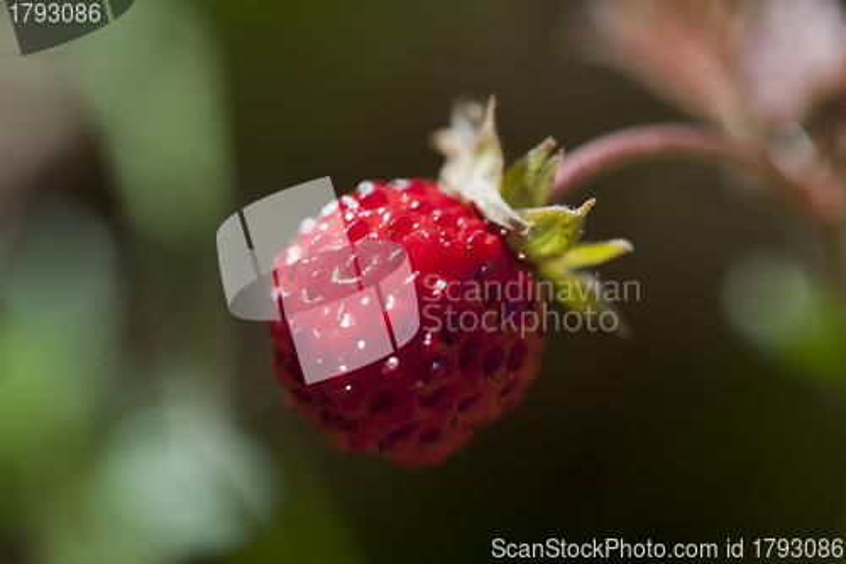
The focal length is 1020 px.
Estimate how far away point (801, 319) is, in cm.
6.5
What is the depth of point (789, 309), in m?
0.066
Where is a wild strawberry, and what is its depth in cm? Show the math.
Position in the image: (449, 297)
Opposite edges: (327, 436), (550, 141)
Apparent span = √((550 - 327)² + (436 - 141)²) = 370 px
Physical span ≈ 1.5 cm
Distance = focal length × physical span / apparent span = 1020 × 1.5 / 370 = 4.1 cm
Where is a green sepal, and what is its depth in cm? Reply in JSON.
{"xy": [582, 293], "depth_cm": 4.5}
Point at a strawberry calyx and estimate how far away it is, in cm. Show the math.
Position in the image: (523, 204)
Opposite edges: (452, 114), (626, 331)
Apparent span = √((626 - 452)² + (331 - 114)²) = 278 px
Physical span ≈ 1.2 cm
Distance = focal length × physical span / apparent span = 1020 × 1.2 / 278 = 4.4 cm
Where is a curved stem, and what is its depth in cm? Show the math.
Position in the image: (691, 151)
Opposite edges: (572, 151), (840, 188)
Apparent span = √((840 - 572)² + (188 - 151)²) = 271 px
Physical span ≈ 1.4 cm
Distance = focal length × physical span / apparent span = 1020 × 1.4 / 271 = 5.3 cm
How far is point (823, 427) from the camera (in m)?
0.068
